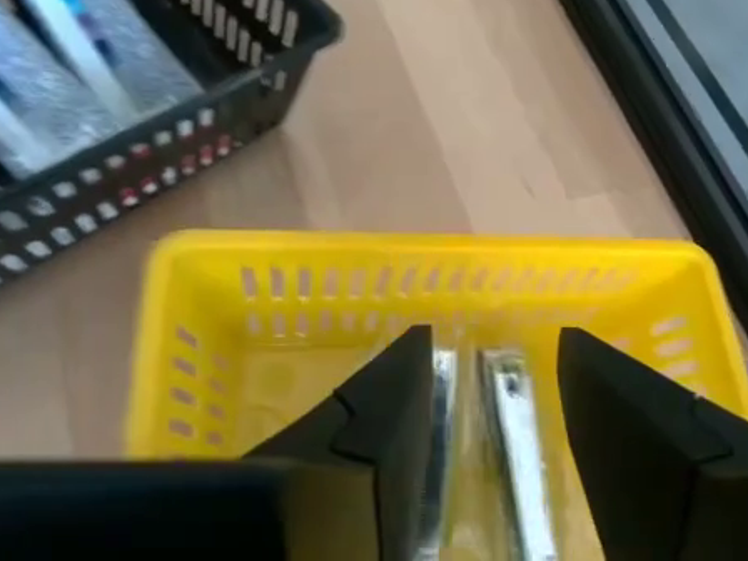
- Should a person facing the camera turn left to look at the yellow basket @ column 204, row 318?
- No.
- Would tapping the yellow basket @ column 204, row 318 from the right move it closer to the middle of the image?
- No.
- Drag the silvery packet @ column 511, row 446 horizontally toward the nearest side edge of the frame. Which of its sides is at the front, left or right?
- Right.
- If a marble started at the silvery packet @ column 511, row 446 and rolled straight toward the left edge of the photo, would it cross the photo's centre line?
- Yes.
